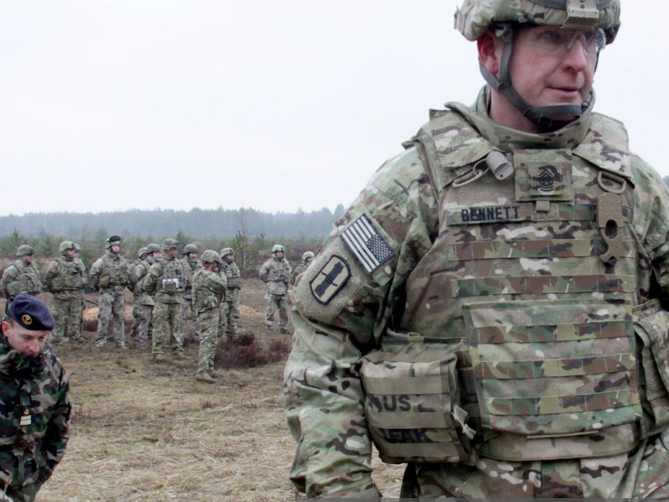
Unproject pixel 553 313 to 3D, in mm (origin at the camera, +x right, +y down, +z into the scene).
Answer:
(511, 149, 2071)

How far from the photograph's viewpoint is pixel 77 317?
53.8ft

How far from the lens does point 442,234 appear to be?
6.92ft

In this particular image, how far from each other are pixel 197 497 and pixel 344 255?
545 cm

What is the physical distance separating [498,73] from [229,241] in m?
47.3

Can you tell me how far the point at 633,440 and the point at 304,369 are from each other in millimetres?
802

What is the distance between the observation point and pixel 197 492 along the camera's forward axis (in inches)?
285

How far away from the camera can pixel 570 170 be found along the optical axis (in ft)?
7.02

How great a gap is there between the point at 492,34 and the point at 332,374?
0.96 m

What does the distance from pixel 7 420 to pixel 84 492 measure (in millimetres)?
3410

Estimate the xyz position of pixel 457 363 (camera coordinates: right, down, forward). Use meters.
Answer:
(0.29, 0.27, 2.08)

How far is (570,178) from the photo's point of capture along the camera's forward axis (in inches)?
84.0

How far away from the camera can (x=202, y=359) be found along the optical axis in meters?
13.5

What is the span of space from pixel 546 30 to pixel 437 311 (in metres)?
0.73

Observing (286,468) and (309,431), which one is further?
(286,468)

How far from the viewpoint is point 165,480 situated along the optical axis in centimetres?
757

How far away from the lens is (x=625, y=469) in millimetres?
2109

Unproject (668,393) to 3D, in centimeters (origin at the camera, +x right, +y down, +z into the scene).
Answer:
(80, 34, 214)

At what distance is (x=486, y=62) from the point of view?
2306mm

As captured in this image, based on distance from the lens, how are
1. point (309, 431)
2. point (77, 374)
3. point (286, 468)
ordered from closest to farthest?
point (309, 431) → point (286, 468) → point (77, 374)

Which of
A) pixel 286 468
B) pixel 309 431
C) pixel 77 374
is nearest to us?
pixel 309 431

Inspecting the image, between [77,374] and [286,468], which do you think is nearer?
[286,468]
